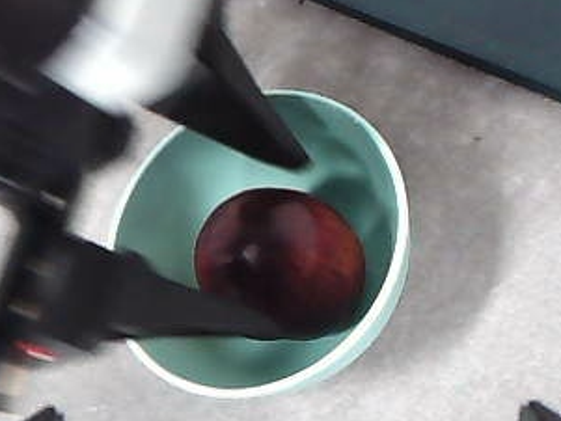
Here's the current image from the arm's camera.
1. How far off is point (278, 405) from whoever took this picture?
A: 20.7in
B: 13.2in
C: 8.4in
B
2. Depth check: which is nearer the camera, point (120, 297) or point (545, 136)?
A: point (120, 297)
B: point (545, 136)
A
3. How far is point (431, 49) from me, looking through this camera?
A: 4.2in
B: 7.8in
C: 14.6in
C
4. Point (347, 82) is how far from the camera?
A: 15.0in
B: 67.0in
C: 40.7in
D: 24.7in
A
